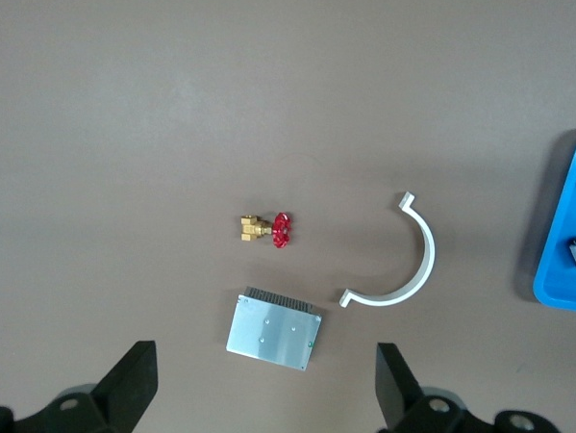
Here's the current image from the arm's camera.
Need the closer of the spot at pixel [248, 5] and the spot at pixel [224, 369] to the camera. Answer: spot at pixel [248, 5]
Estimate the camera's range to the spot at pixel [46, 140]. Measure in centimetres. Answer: 56.6
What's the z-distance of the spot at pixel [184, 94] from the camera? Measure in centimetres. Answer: 54.2
